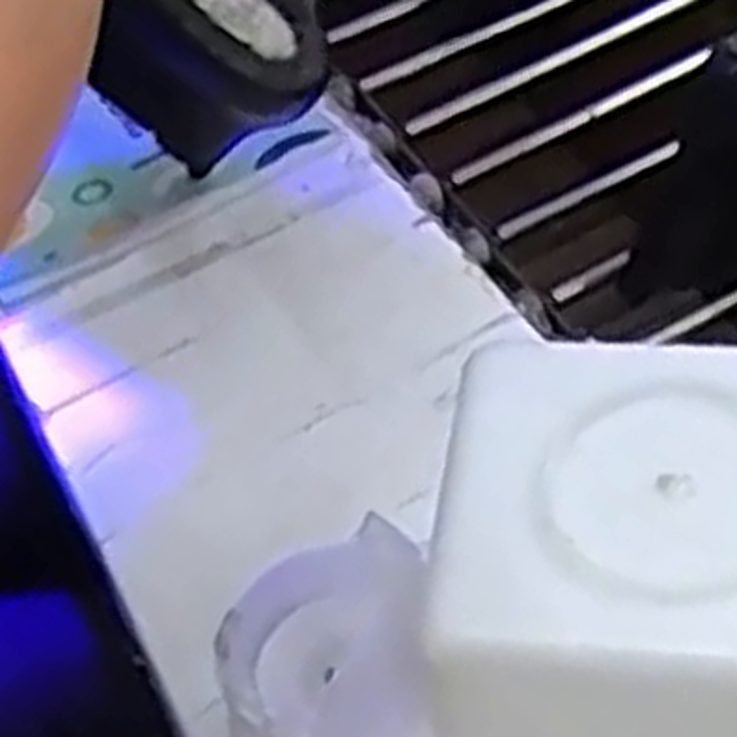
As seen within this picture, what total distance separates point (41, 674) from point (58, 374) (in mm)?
152

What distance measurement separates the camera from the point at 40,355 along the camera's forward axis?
79.1 cm

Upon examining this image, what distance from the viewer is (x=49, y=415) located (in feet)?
2.497

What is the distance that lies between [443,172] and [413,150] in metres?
0.027

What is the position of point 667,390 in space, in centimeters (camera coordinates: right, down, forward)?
(10.1, 0.8, 50.2)

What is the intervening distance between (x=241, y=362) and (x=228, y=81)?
5.71 inches

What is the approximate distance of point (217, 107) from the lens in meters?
0.792

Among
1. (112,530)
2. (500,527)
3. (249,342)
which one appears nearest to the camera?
(500,527)

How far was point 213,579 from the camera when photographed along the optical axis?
2.214 ft

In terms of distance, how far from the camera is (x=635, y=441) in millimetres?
488

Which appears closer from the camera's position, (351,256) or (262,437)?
(262,437)

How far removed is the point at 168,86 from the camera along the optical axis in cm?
77.1

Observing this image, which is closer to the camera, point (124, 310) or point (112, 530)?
point (112, 530)

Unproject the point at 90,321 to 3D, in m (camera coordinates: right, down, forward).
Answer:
(-0.145, -0.025, 0.802)

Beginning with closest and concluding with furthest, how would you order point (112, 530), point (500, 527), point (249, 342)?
point (500, 527) < point (112, 530) < point (249, 342)

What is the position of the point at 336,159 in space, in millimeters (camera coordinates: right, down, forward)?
(-18, -119, 855)

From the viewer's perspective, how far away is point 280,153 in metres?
0.856

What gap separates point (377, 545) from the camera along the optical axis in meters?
0.570

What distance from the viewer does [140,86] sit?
30.17 inches

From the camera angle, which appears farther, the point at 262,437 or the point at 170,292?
the point at 170,292

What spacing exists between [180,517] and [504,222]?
10.86 inches

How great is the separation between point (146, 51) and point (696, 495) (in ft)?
1.304

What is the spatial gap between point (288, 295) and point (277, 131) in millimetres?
113
